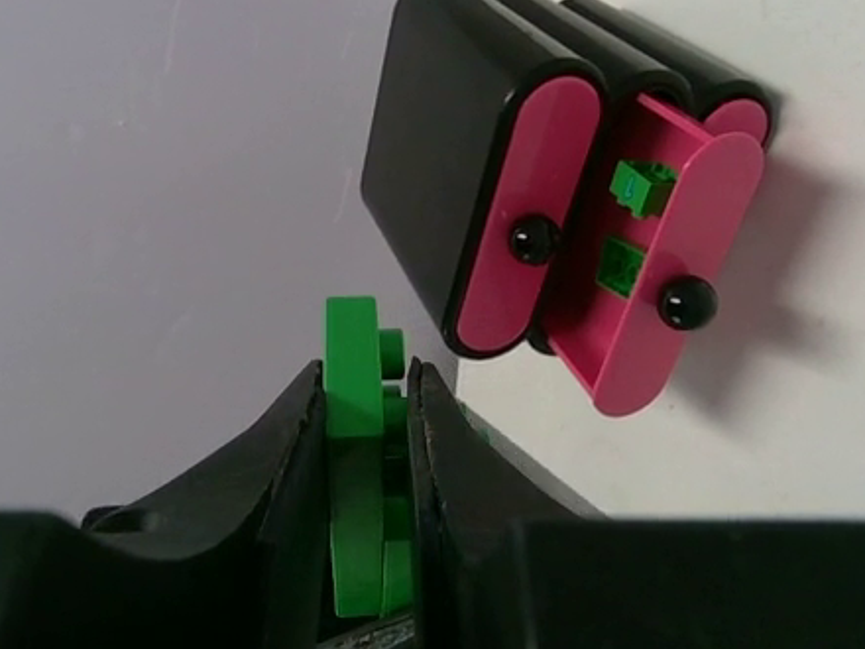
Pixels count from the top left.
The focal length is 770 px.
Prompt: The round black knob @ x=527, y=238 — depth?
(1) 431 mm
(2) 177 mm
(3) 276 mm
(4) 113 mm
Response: 1

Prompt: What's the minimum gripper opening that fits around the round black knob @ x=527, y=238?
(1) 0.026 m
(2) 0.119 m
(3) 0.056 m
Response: 1

